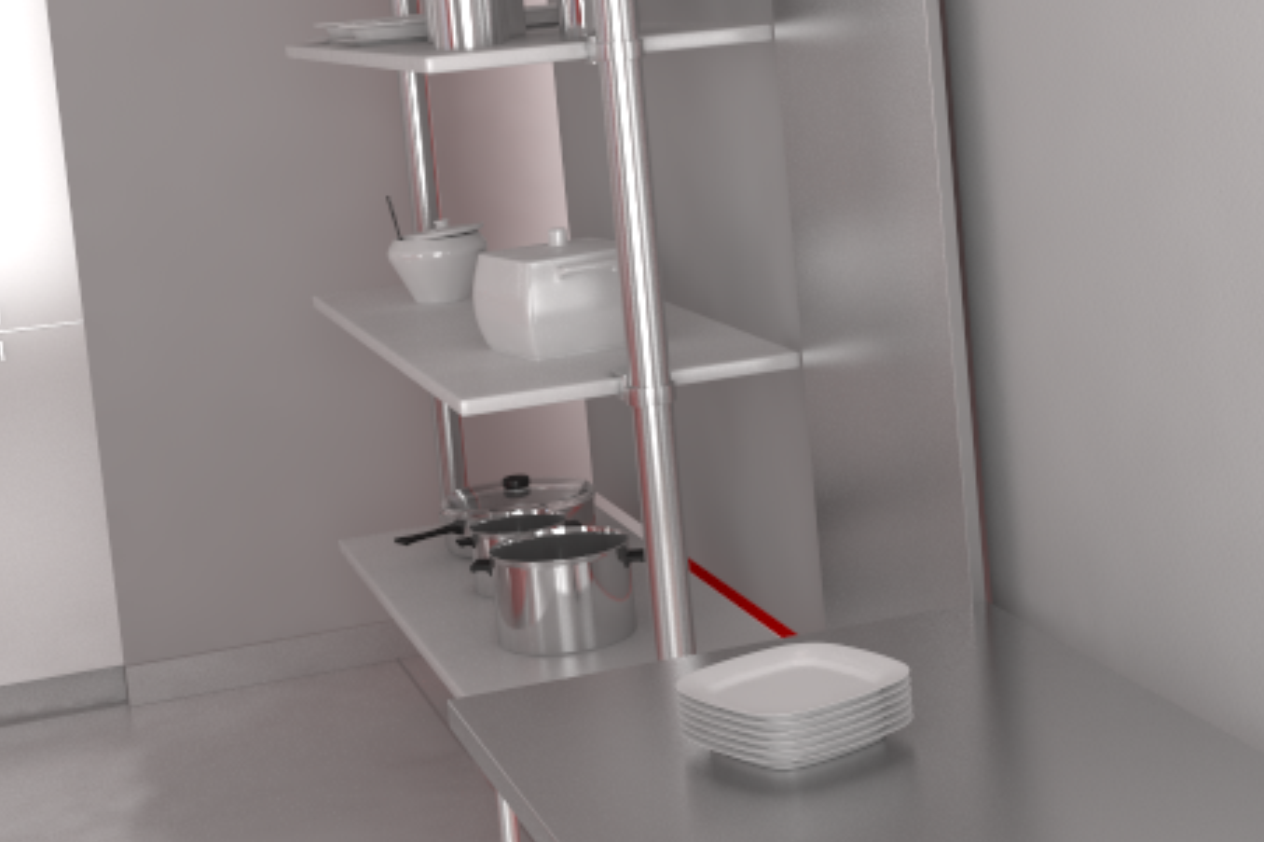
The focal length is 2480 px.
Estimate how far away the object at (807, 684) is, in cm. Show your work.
Endpoints: (682, 696), (902, 662)
True size ≈ 24.5 cm
Size in the image = sqrt((902 - 682)^2 + (696 - 662)^2) = 223 px
Depth = focal length * true size / size in the image = 2480 * 24.5 / 223 = 272.5 cm
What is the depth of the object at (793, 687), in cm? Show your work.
Endpoints: (676, 684), (911, 684)
True size ≈ 25.9 cm
Size in the image = 911 - 676 = 235 px
Depth = focal length * true size / size in the image = 2480 * 25.9 / 235 = 273.3 cm
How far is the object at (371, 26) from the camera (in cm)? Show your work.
Endpoints: (320, 34), (425, 26)
True size ≈ 20.8 cm
Size in the image = sqrt((425 - 320)^2 + (34 - 26)^2) = 105 px
Depth = focal length * true size / size in the image = 2480 * 20.8 / 105 = 491.3 cm
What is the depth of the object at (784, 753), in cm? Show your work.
Endpoints: (685, 740), (912, 722)
True size ≈ 25.2 cm
Size in the image = sqrt((912 - 685)^2 + (740 - 722)^2) = 228 px
Depth = focal length * true size / size in the image = 2480 * 25.2 / 228 = 274.1 cm
